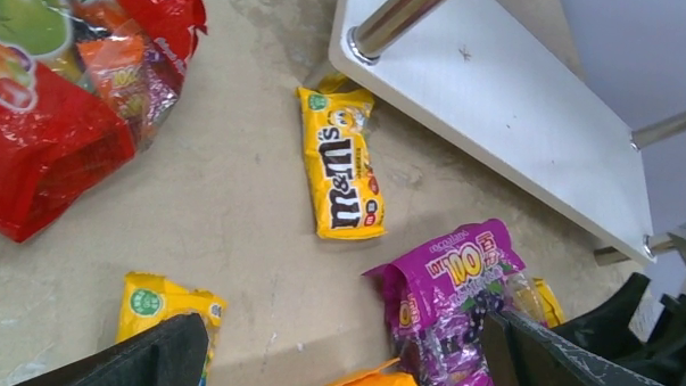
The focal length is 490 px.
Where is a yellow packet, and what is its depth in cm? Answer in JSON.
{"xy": [346, 196], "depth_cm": 36.6}
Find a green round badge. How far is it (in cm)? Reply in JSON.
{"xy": [146, 298], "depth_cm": 25.5}
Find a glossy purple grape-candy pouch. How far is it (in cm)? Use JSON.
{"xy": [444, 280], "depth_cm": 36.1}
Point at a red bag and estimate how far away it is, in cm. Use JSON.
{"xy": [38, 50], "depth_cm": 21.9}
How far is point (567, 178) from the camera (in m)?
0.51
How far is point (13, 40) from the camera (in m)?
0.21
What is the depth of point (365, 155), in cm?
37.5
